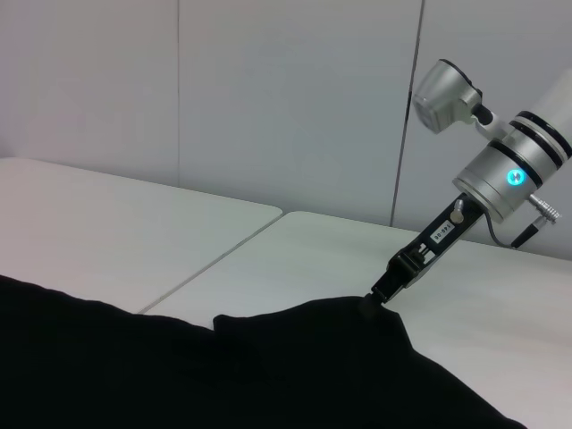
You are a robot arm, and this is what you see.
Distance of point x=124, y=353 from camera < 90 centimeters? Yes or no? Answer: Yes
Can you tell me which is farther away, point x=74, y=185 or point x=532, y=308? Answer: Point x=74, y=185
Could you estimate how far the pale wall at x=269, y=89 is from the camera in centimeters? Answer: 85.8 centimeters
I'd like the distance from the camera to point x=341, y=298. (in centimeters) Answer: 56.6 centimeters
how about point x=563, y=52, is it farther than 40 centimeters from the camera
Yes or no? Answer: Yes
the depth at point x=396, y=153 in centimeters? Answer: 82.4 centimeters
